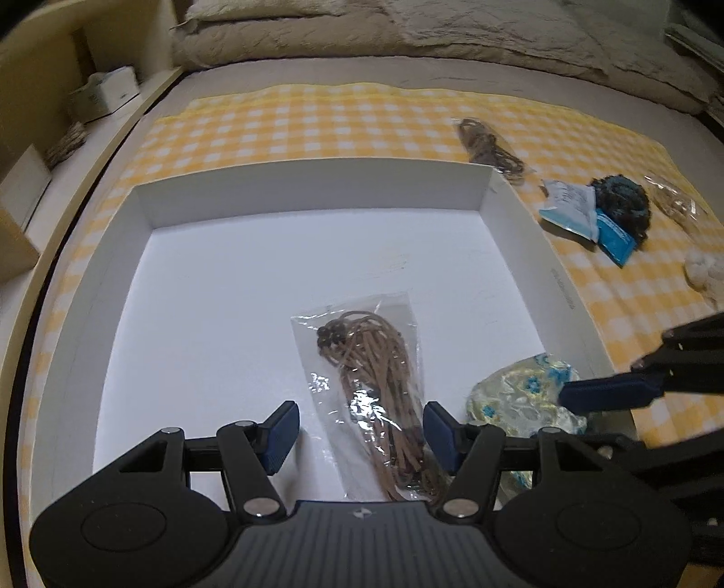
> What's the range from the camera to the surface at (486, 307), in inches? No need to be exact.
9in.
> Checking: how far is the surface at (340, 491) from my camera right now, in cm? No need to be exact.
It's 14cm away.
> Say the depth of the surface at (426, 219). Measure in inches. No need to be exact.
That's 11in.
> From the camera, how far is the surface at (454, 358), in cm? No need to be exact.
Maybe 20cm.
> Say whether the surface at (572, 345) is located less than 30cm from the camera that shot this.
yes
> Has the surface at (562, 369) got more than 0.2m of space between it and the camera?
no
